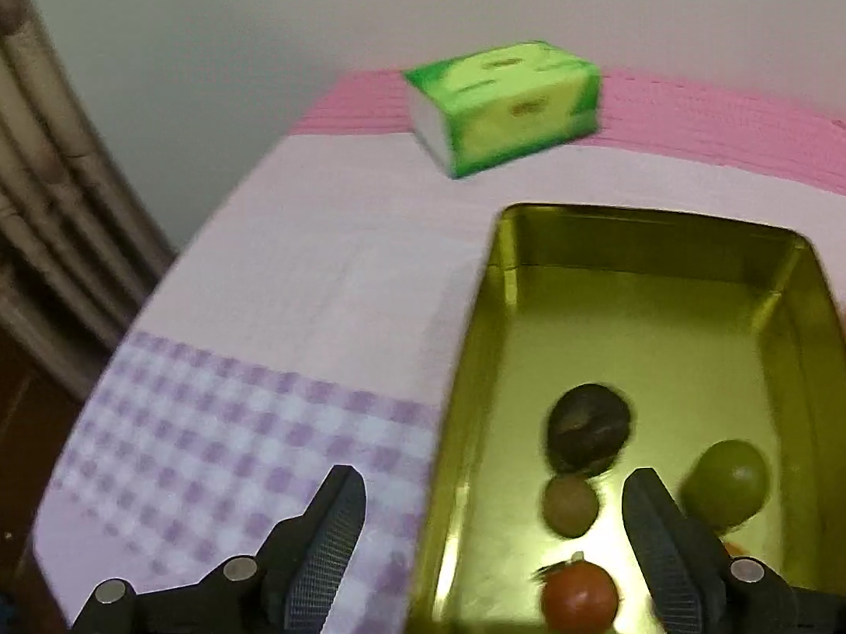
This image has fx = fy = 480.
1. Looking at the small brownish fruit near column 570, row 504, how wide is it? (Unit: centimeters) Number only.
2.4
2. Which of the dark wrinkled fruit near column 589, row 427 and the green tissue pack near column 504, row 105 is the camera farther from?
green tissue pack
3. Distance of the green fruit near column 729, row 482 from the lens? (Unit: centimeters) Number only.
16.6
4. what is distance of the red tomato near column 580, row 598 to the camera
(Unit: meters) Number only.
0.153
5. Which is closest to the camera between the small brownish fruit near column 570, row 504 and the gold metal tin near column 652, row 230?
small brownish fruit
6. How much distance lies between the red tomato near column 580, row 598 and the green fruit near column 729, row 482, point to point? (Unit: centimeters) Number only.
7.3
